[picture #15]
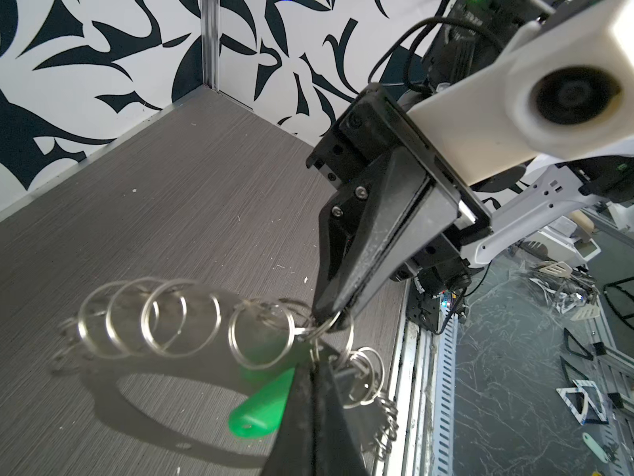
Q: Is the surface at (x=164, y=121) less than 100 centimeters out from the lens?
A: Yes
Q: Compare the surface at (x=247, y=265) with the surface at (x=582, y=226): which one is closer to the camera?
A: surface at (x=247, y=265)
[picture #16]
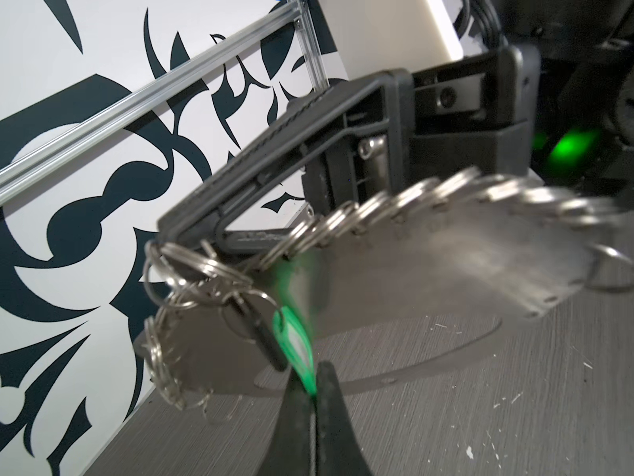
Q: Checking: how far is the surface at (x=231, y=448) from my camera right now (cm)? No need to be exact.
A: 43
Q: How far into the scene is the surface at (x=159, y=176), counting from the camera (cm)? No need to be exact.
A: 51
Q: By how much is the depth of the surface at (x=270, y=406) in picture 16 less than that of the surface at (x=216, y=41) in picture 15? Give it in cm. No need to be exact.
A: 28
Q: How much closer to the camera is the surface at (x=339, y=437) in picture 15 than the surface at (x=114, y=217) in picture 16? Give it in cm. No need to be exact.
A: 40
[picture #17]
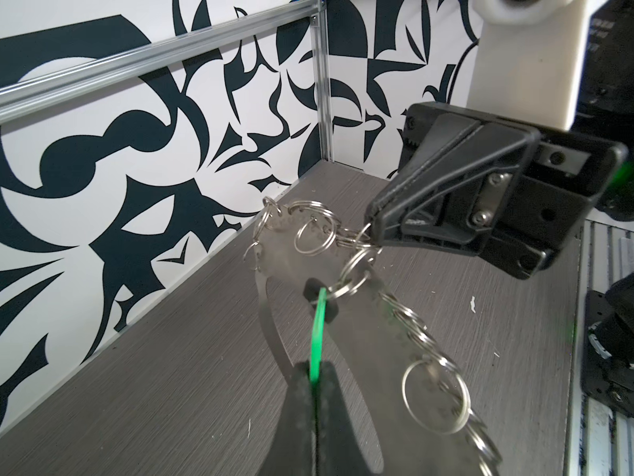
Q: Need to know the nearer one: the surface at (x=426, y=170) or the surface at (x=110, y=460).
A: surface at (x=426, y=170)
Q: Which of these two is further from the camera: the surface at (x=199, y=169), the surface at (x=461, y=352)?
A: surface at (x=199, y=169)
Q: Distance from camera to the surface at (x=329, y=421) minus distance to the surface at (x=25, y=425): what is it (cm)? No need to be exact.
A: -38
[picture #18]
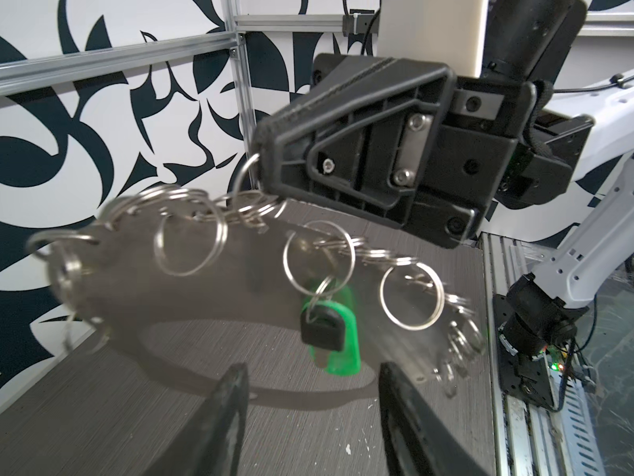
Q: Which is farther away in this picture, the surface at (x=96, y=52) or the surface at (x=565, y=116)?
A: surface at (x=96, y=52)
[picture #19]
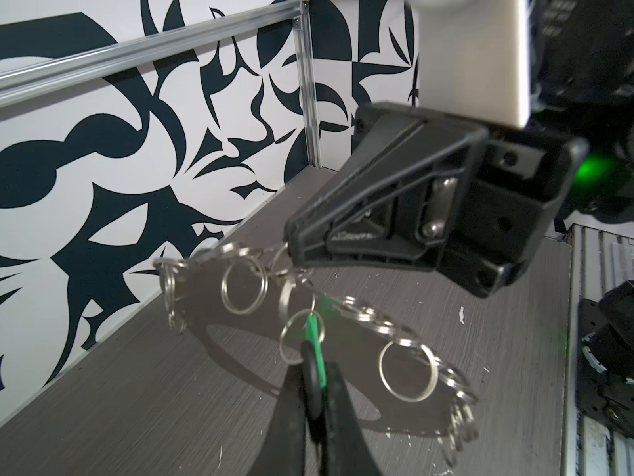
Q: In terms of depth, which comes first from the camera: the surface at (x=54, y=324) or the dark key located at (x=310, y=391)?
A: dark key located at (x=310, y=391)
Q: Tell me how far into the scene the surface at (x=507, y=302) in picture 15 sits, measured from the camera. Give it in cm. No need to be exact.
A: 67
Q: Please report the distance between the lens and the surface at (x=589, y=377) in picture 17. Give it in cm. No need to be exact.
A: 42
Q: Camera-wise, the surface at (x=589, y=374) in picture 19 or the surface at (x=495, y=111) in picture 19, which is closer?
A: surface at (x=495, y=111) in picture 19
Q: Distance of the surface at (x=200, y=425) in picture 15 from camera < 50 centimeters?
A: Yes
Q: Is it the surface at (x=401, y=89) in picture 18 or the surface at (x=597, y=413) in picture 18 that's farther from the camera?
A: surface at (x=597, y=413) in picture 18
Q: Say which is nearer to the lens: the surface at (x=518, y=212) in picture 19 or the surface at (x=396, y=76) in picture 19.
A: surface at (x=518, y=212) in picture 19
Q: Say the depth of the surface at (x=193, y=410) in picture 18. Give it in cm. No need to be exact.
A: 43
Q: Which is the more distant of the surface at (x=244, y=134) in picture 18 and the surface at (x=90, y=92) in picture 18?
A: surface at (x=244, y=134) in picture 18
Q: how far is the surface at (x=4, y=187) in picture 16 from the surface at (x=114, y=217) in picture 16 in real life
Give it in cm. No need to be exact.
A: 14
